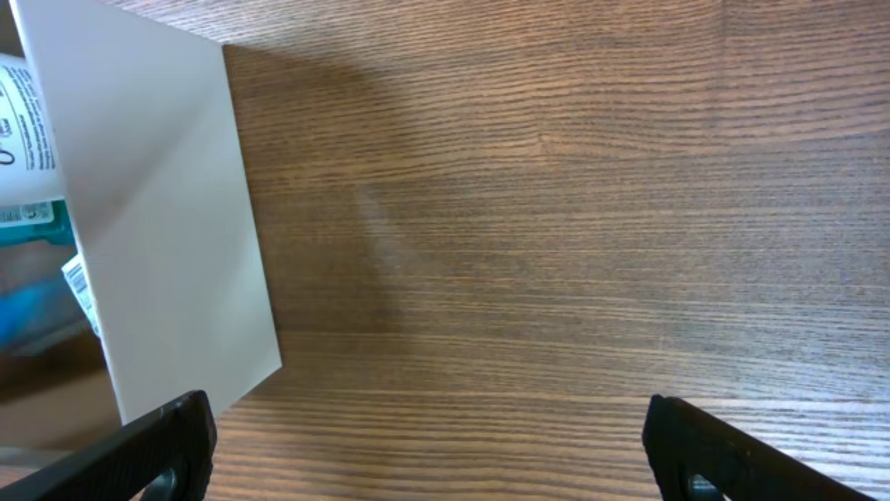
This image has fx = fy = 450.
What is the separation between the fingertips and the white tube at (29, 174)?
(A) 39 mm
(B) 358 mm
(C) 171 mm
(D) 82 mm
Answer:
C
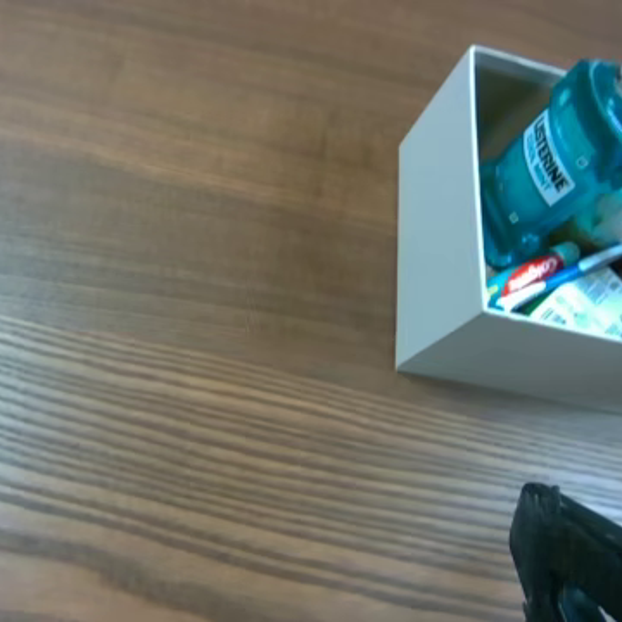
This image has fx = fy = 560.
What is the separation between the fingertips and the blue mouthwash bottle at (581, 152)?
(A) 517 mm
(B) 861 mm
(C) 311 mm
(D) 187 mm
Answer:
C
